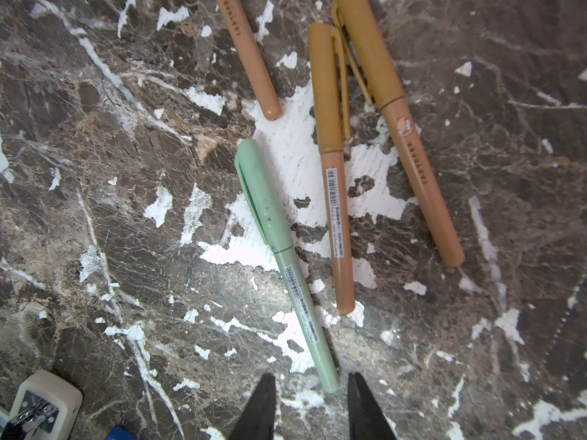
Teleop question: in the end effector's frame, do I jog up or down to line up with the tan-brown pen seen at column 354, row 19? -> Up
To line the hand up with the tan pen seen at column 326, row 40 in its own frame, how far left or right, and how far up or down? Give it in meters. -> Right 0.007 m; up 0.103 m
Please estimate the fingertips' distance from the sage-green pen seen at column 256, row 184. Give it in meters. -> Around 0.084 m
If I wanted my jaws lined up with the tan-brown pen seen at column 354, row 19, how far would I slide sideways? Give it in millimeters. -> Right 20 mm
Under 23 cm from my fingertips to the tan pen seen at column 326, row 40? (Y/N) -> Y
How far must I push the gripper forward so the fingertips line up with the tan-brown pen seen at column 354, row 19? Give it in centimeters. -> Around 8.5 cm
